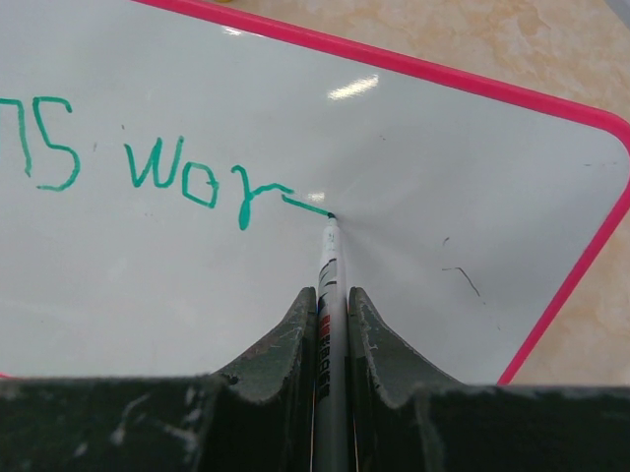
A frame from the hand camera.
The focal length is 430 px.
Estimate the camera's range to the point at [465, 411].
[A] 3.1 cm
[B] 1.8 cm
A
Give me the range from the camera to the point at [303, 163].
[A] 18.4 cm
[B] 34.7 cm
A
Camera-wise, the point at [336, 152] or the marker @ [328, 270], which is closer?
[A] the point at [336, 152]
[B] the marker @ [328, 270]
B
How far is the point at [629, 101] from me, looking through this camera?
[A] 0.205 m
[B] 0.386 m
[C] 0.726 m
B
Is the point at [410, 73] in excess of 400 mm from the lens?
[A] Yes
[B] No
B
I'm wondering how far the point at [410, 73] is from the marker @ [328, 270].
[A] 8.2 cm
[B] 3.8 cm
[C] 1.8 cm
A
